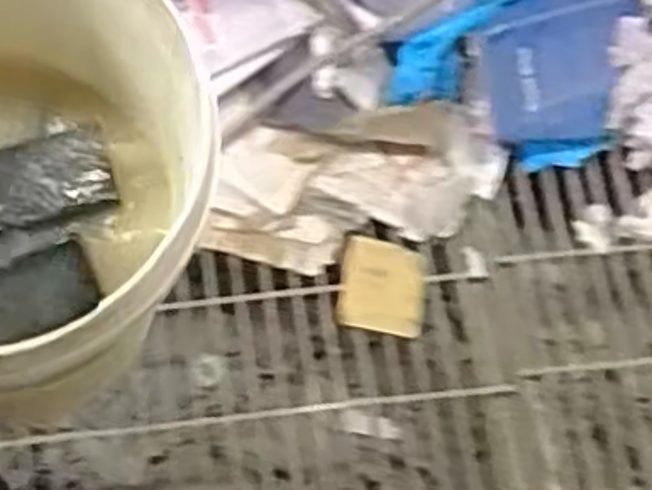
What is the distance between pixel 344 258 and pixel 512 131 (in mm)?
327

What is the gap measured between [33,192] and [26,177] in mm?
13

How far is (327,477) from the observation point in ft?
5.46

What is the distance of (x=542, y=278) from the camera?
5.972 ft

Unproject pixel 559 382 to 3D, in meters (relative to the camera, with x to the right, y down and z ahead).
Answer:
(0.380, 0.227, 1.785)

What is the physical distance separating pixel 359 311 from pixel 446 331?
290mm

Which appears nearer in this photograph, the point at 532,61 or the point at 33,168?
the point at 33,168

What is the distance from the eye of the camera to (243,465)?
5.400ft

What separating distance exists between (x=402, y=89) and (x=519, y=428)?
0.52m

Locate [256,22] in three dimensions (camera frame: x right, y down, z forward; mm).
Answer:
(-109, -345, 1613)

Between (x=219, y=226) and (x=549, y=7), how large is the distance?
22.76 inches

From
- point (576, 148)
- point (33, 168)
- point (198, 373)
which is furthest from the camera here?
point (576, 148)

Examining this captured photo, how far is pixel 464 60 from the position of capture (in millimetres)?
1589

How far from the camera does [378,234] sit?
1570 millimetres

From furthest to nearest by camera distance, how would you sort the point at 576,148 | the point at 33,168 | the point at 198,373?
the point at 576,148 > the point at 198,373 > the point at 33,168

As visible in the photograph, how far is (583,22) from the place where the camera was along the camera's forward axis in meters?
1.57

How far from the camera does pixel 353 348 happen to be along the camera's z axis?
1717mm

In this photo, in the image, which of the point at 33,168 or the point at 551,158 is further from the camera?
the point at 551,158

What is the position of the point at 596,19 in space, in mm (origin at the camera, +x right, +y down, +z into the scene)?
(384, -324, 1563)

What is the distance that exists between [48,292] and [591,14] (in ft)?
3.52

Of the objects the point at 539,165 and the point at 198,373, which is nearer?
the point at 198,373

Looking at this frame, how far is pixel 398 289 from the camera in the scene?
156.5 centimetres

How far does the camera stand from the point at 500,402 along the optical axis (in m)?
1.55
